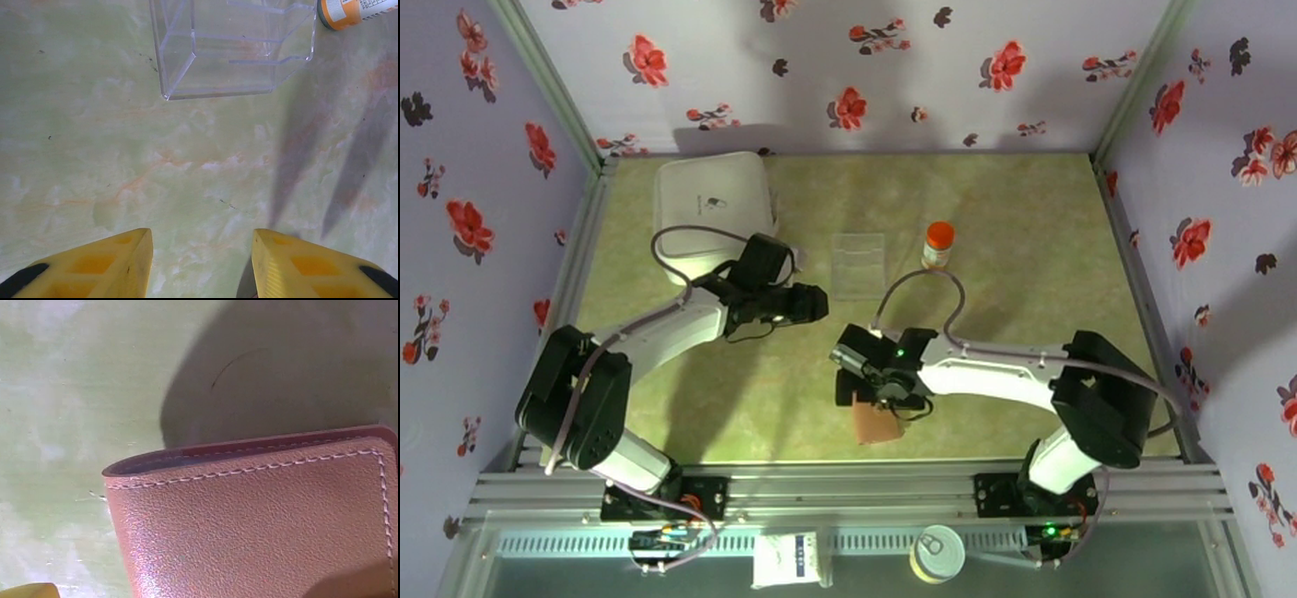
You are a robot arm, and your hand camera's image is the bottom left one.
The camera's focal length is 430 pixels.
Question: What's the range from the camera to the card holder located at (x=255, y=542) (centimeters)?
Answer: About 9.8 cm.

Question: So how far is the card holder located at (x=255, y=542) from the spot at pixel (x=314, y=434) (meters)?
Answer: About 0.029 m apart.

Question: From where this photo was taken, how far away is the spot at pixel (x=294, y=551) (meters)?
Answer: The camera is 0.097 m from the spot at pixel (x=294, y=551).

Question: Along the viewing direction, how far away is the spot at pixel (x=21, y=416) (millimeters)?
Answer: About 137 mm.

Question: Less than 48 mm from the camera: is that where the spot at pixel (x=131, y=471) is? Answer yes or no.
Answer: no

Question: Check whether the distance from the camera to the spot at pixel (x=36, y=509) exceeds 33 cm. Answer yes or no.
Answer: no

